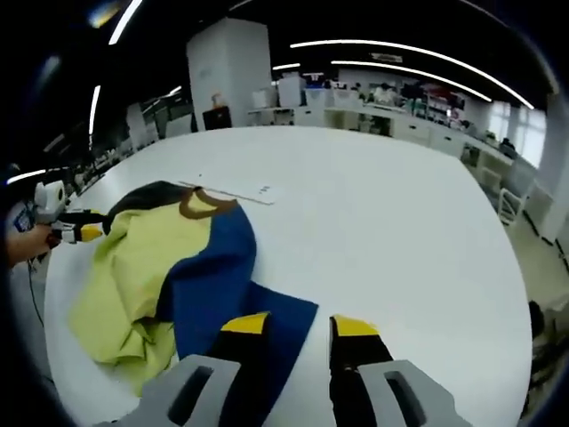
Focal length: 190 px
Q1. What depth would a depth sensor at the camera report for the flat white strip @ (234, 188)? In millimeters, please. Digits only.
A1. 334

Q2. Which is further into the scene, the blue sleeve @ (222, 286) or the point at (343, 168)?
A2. point at (343, 168)

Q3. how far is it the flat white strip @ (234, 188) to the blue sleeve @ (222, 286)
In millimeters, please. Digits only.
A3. 225

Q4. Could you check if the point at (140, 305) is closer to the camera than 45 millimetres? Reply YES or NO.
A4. NO

